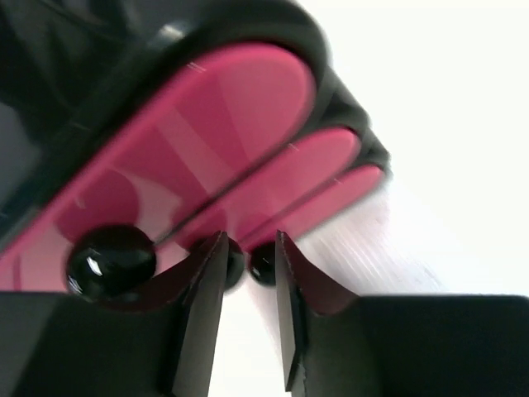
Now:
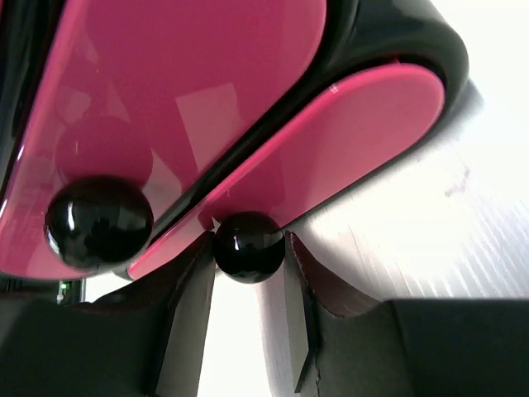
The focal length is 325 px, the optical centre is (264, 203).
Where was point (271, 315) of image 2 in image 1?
[275, 309]
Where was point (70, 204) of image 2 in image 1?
moved
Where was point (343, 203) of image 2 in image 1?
[317, 230]
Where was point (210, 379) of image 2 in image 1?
[225, 370]
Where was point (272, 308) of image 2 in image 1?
[274, 305]
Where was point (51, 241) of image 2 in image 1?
moved
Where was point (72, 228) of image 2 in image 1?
moved
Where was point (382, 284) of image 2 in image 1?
[349, 274]
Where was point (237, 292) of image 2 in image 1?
[240, 300]
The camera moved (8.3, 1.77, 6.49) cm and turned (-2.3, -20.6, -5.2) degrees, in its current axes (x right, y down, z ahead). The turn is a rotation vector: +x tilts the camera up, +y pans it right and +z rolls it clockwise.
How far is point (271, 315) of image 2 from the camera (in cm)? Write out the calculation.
In image 1: (275, 309)
Lens distortion: small
Corrected for the turn = (275, 309) rotated by (2.3, 20.6, 5.2) degrees = (388, 308)
Disparity in x = 388 - 271 = 117 px
Pixels from centre = 388 - 264 = 124 px
Depth = (focal length * move right - pixels from centre * move ahead) / disparity = (325 * 8.3 - 124 * 6.49) / 117 = (2697.5 - 804.76) / 117 = 1892.74 / 117 = 16.2 cm
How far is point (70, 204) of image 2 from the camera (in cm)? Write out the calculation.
In image 1: it moved, so can't triangulate
Depth ≈ 8.9 cm
